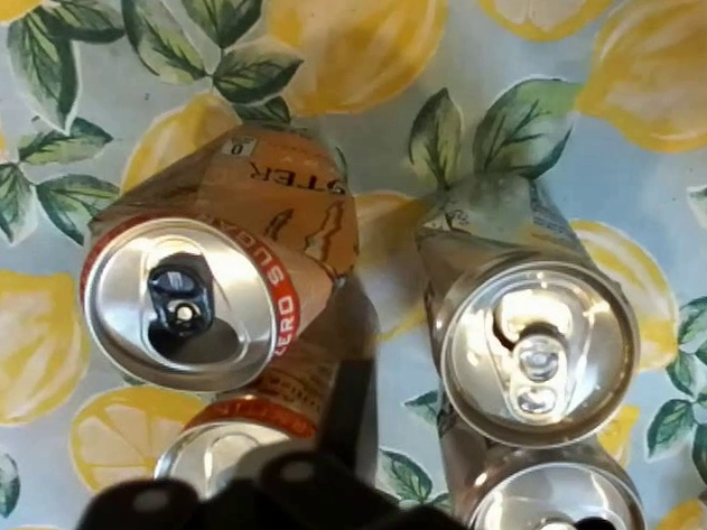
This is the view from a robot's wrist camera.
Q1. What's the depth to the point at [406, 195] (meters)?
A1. 0.360

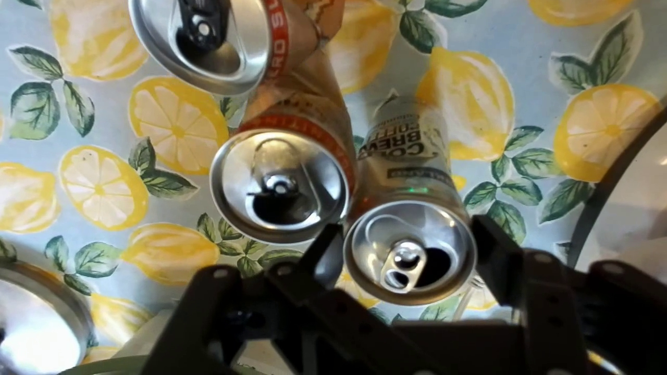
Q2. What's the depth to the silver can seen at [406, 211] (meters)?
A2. 0.145

